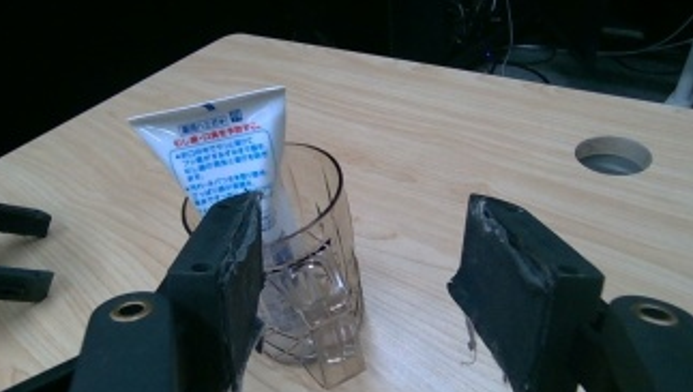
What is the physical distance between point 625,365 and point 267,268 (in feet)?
0.497

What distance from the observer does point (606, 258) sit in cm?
28.2

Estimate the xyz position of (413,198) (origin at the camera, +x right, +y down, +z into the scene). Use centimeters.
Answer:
(4.9, 0.2, 34.9)

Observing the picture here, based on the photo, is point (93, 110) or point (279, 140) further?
point (93, 110)

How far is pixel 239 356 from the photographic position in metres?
0.081

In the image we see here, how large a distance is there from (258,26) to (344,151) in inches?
41.57

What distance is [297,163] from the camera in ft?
0.812

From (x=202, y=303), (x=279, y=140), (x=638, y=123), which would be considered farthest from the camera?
(x=638, y=123)

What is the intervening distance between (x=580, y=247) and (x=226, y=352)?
271 mm

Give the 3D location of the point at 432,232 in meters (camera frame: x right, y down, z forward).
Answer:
(0.058, 0.025, 0.319)

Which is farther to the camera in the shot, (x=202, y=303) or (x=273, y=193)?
(x=273, y=193)

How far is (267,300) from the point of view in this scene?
212 millimetres

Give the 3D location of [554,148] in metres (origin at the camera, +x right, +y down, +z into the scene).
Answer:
(0.161, -0.036, 0.370)

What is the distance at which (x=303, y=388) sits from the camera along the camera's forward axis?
0.797 ft

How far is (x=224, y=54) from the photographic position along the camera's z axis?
633mm

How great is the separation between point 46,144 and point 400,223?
428 millimetres

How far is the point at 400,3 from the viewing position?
59.13 inches

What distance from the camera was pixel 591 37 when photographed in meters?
1.463

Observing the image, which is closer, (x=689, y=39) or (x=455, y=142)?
(x=455, y=142)

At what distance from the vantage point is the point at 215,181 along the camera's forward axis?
184 mm

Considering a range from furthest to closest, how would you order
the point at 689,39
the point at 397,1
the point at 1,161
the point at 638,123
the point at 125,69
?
the point at 689,39 → the point at 397,1 → the point at 125,69 → the point at 1,161 → the point at 638,123

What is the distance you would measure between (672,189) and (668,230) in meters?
0.042

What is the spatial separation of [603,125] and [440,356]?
0.252m
